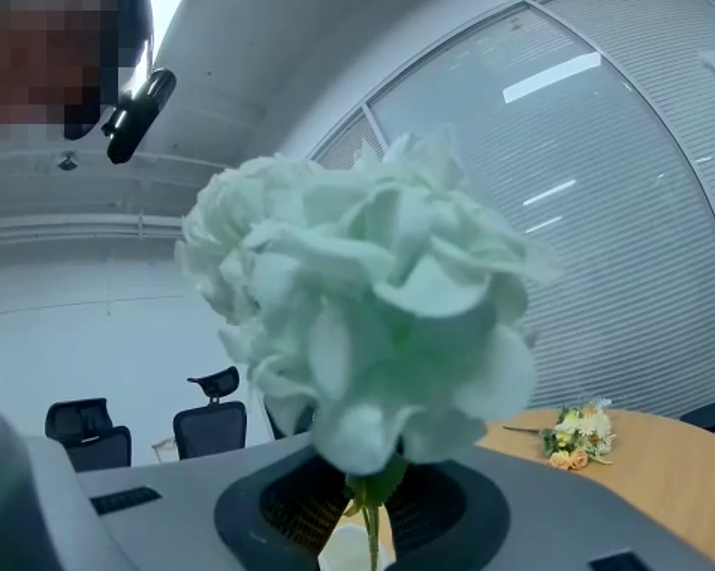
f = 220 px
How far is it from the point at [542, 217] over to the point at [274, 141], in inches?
About 84.6 in.
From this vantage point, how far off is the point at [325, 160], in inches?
It's roughly 55.9 in from the lens.
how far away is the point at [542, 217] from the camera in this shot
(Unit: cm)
Close to 64.6 cm.
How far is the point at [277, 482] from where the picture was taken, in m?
0.055 m from the camera.
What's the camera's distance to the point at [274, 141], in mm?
Maybe 1868 mm.
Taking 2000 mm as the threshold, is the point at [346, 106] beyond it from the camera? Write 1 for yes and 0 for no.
0
